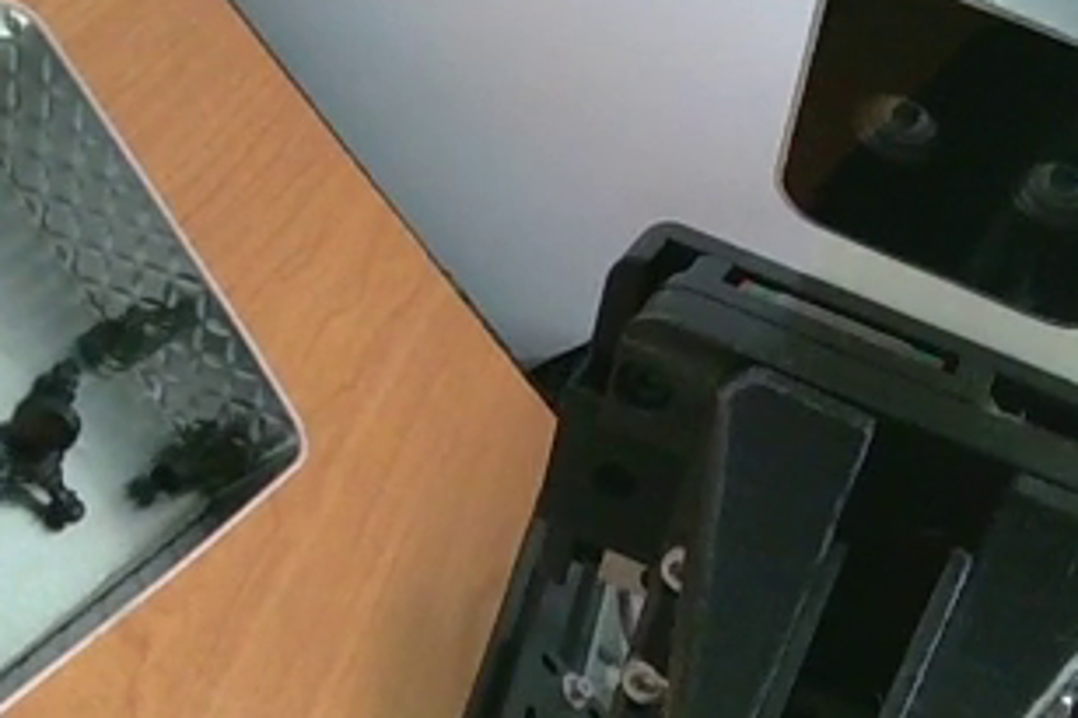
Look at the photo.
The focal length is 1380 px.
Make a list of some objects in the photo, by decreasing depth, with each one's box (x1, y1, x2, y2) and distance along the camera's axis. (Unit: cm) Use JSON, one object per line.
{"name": "small black plastic part", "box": [130, 420, 259, 504], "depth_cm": 45.3}
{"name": "small black plastic part", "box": [74, 298, 200, 375], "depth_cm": 45.1}

